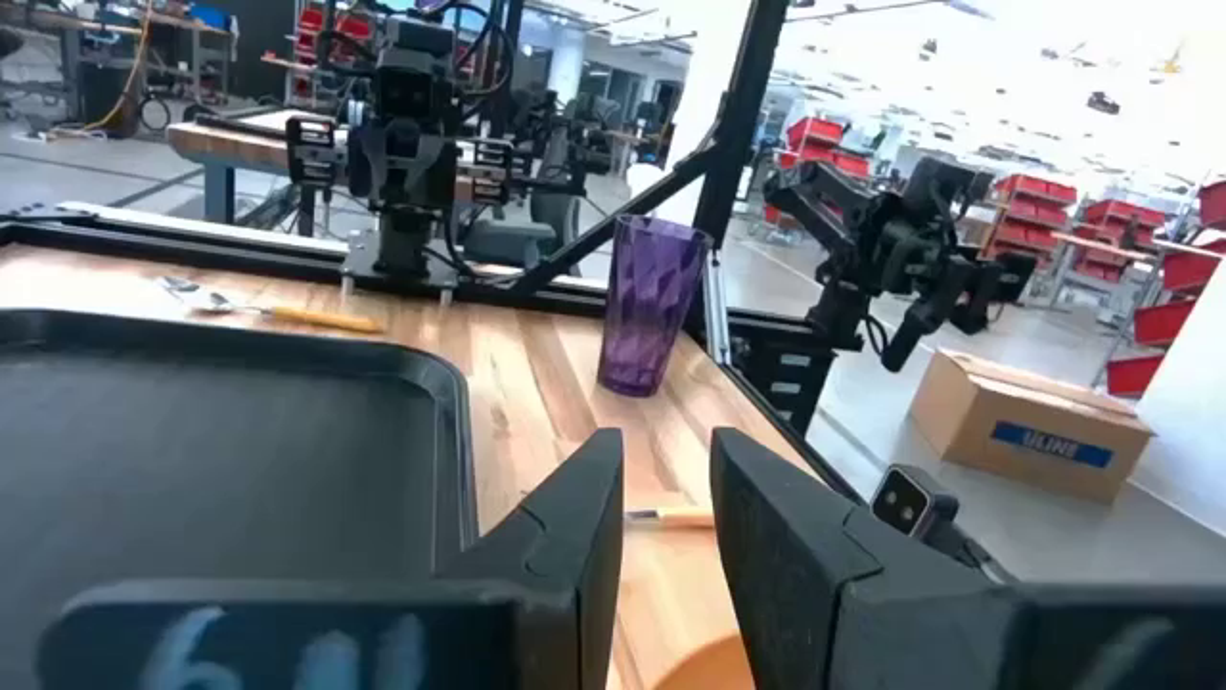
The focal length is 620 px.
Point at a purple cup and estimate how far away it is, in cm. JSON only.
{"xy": [658, 246], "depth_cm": 54.2}
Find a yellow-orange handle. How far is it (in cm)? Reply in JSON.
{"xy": [338, 319], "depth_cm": 60.1}
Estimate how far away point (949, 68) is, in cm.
459.6
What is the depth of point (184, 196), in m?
3.51
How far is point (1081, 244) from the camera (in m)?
4.33
